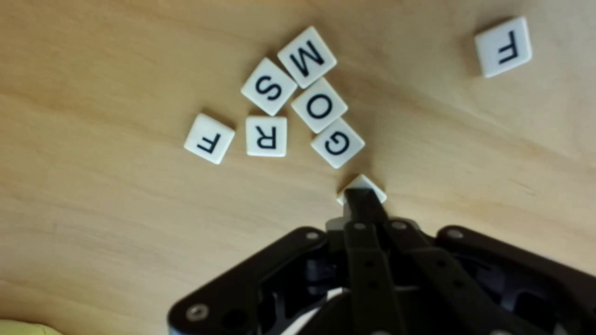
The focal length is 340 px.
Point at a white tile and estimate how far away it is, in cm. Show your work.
Position in the image: (504, 48)
Endpoints: (496, 26), (513, 68)
Apparent size = sqrt((513 - 496)**2 + (68 - 26)**2) = 45 px
Physical size ~ 1.8 cm
Distance from the camera = focal length * physical size / apparent size = 340 * 1.8 / 45 = 13.6 cm
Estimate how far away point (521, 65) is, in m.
0.14
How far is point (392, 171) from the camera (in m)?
0.17
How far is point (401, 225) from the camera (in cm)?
12.8
